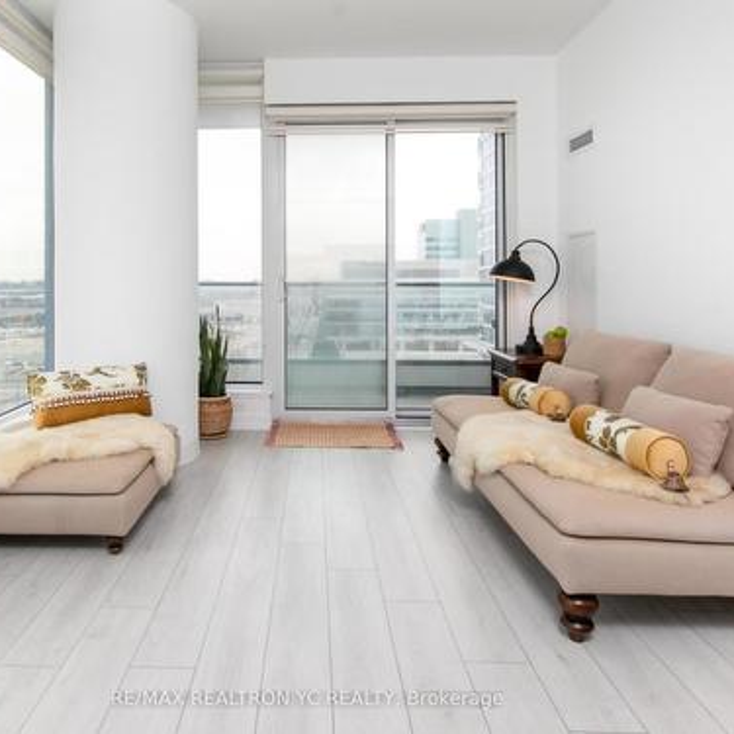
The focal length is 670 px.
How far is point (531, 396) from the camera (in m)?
3.504
